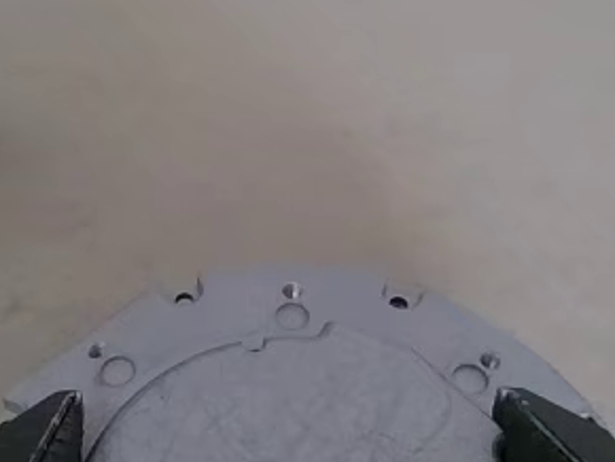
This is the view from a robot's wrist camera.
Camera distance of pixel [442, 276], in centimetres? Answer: 17.6 cm
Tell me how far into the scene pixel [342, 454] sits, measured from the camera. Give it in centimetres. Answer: 9.9 cm
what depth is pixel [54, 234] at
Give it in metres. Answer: 0.183 m
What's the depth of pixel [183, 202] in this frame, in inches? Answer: 7.6 in
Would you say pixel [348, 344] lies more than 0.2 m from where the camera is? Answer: no
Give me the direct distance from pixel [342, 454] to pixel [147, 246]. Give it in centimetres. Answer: 9.5 cm
